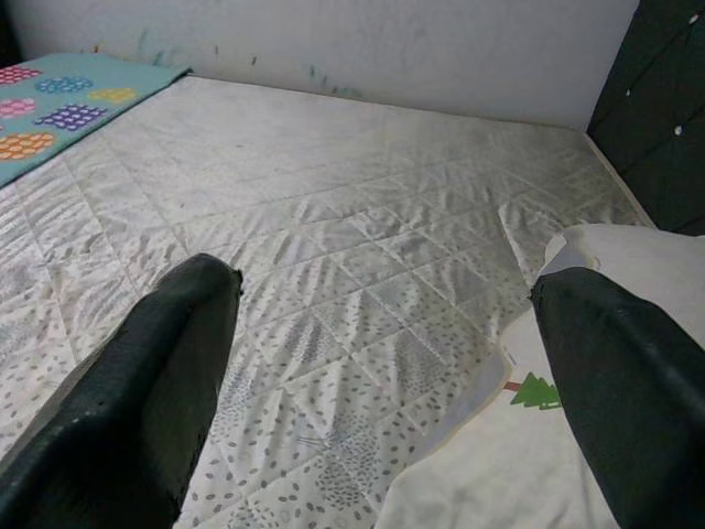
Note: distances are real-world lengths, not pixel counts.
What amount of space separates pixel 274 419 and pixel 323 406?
0.056 m

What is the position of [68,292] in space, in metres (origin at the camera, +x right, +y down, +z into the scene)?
(-0.390, 0.041, 0.631)

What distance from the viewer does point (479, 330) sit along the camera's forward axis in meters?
0.639

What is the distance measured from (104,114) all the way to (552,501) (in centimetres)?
119.2

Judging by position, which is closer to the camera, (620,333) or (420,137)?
(620,333)

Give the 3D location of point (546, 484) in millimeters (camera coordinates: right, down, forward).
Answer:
(154, 172, 350)

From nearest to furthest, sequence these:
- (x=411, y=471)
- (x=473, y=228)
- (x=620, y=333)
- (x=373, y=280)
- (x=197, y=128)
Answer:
(x=620, y=333) → (x=411, y=471) → (x=373, y=280) → (x=473, y=228) → (x=197, y=128)

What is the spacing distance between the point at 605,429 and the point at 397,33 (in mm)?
1346

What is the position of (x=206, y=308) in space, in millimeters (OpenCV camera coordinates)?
(-25, 8, 79)

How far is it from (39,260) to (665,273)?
0.839m

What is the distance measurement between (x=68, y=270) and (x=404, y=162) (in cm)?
69.6

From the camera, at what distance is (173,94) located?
4.100ft

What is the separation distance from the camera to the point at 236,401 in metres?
0.513

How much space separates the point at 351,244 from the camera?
0.770 m

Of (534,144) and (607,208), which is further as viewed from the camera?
(534,144)

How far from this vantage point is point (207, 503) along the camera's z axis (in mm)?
426

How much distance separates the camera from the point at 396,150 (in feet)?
3.555

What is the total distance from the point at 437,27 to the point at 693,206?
2.543ft

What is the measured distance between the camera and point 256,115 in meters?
1.180

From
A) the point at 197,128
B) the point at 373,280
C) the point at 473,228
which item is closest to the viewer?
the point at 373,280

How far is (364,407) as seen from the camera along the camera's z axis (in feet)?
1.715

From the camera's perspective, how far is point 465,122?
1258 mm
